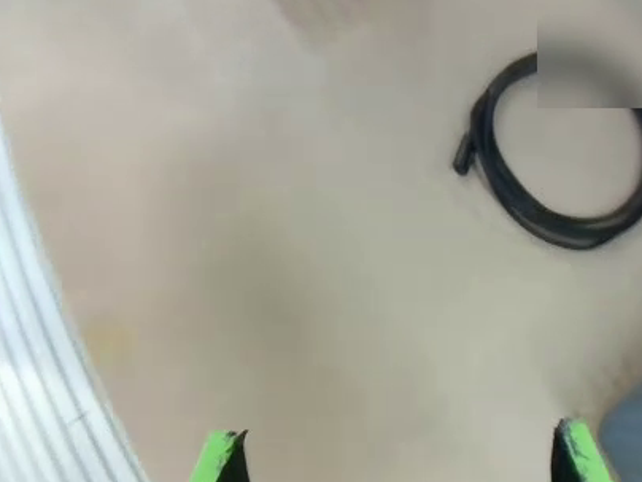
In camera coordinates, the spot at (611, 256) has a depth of 15.9 inches.
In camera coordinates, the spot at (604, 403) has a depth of 14.7 inches.
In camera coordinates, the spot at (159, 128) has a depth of 19.5 inches.
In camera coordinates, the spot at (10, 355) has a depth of 23.9 inches.
